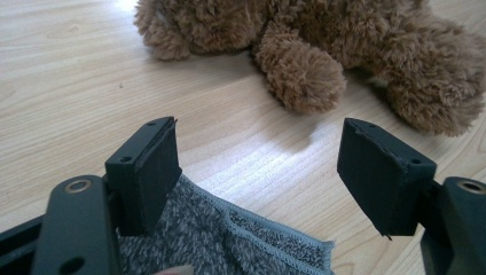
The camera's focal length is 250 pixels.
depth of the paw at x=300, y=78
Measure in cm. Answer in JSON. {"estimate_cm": 18.4}
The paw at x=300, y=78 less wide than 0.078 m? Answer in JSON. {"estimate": true}
